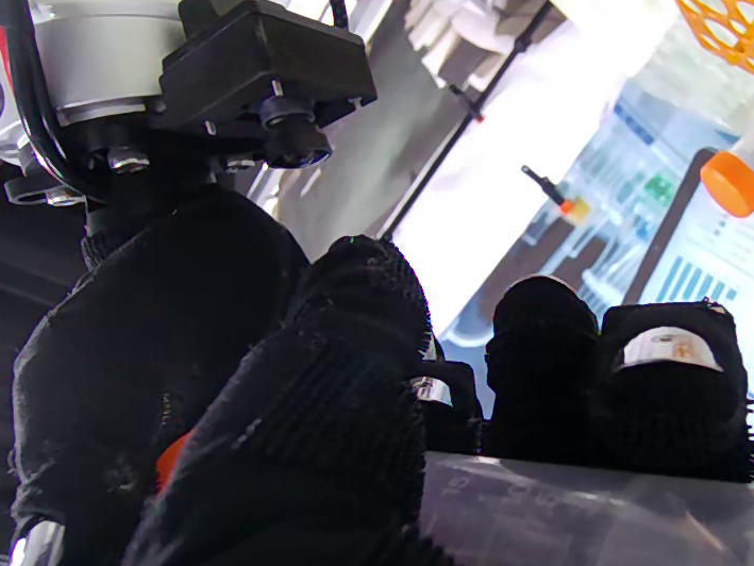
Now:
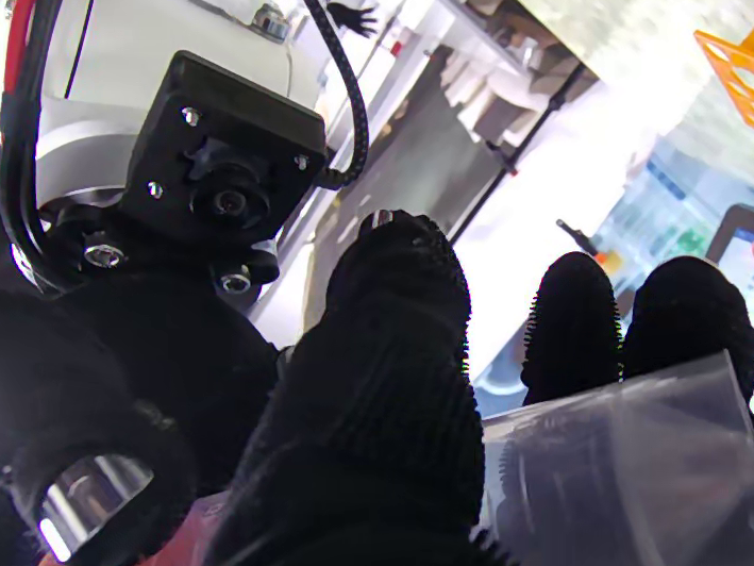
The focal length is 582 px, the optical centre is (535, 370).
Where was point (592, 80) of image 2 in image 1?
[560, 20]
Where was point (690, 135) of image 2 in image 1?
[658, 75]
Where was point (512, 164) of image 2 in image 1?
[477, 109]
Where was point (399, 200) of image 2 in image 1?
[363, 151]
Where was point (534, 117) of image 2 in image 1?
[500, 60]
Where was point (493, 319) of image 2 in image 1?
[460, 271]
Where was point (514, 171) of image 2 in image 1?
[479, 117]
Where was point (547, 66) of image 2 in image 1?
[513, 6]
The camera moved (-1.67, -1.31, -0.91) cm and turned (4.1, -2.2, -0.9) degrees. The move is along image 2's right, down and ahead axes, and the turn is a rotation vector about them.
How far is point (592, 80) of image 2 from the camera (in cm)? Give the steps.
Match in image 1: (560, 20)
Lens distortion: small
Corrected for the turn = (560, 20) rotated by (-4.1, 2.2, 0.9) degrees = (586, 74)
Parallax in x = 586 - 592 = -6 px, too small to triangulate
Depth by eye: about 133.4 cm
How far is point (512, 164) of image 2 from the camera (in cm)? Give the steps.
Match in image 1: (477, 109)
Lens distortion: small
Corrected for the turn = (477, 109) rotated by (-4.1, 2.2, 0.9) degrees = (504, 158)
Parallax in x = 504 - 512 = -8 px, too small to triangulate
Depth by eye: about 144.9 cm
